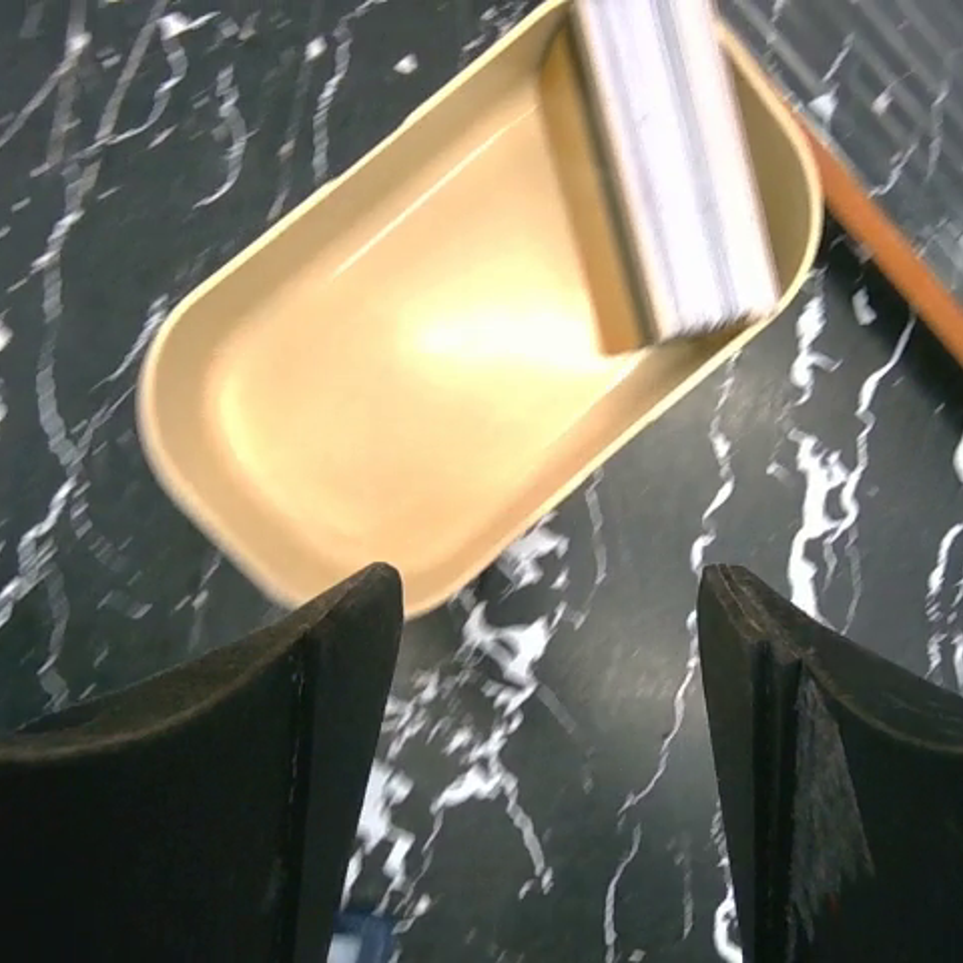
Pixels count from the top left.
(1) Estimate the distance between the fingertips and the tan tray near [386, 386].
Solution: 4.7 in.
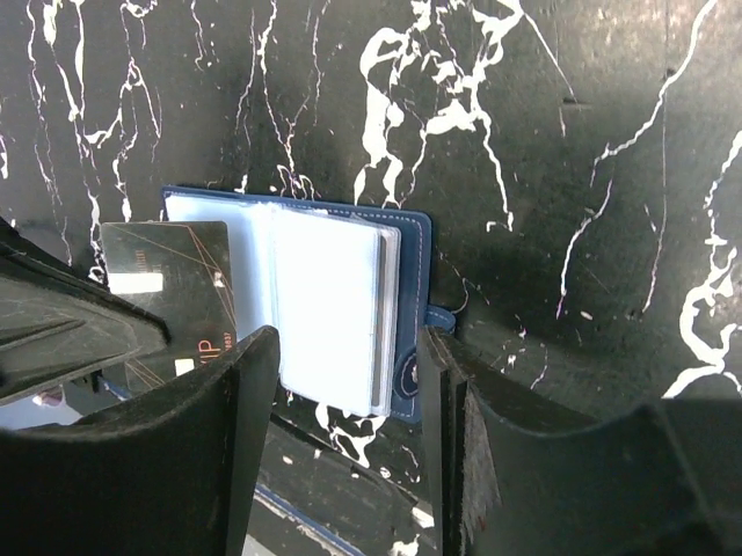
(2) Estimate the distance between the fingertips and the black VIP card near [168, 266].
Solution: 4.0 in.
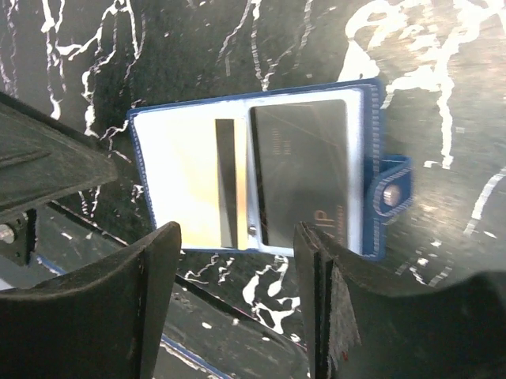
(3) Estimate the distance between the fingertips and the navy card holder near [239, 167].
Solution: 1.9 in.
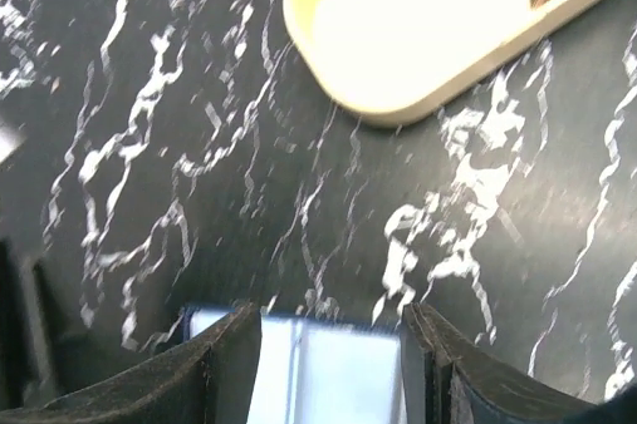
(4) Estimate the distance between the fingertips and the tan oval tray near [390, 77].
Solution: 7.2 in.
